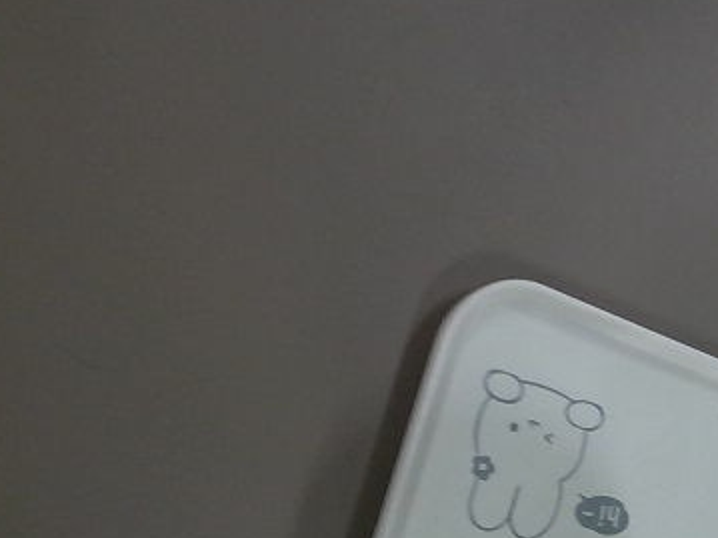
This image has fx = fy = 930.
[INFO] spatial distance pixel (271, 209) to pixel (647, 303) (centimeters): 17
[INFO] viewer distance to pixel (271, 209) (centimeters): 33
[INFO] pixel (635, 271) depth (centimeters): 39
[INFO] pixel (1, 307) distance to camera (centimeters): 30
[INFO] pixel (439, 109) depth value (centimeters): 35
